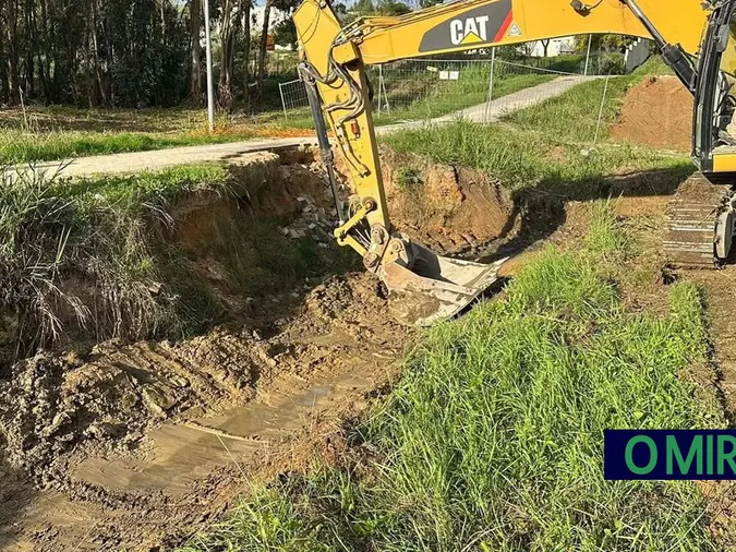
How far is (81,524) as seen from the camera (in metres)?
3.93

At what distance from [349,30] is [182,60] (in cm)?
1981

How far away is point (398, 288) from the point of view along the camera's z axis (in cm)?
658

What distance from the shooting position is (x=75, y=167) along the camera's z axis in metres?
7.67

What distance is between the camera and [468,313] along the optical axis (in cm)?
610

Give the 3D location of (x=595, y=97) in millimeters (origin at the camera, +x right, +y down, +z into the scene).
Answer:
(5463, -4273, 17470)

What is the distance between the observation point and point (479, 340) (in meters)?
5.18

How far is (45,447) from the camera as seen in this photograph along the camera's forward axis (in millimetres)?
4549

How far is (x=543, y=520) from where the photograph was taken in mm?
3226

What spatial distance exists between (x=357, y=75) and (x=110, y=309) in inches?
115

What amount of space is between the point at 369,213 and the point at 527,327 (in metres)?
2.11

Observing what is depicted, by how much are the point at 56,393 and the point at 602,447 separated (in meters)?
3.44

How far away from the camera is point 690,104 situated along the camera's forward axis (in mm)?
16965

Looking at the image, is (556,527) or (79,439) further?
(79,439)

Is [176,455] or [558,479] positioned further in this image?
[176,455]

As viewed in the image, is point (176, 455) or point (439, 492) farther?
point (176, 455)

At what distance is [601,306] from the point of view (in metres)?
5.87

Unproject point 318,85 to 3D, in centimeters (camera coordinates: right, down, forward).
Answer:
(-45, -174, 675)

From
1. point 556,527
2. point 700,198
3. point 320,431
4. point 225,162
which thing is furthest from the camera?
point 225,162

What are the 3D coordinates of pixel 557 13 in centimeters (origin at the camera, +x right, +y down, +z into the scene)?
(164, -227, 632)

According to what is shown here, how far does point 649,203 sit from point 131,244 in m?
7.04

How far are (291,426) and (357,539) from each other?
1.69 metres

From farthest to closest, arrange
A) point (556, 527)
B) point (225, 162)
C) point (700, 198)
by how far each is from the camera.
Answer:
1. point (225, 162)
2. point (700, 198)
3. point (556, 527)
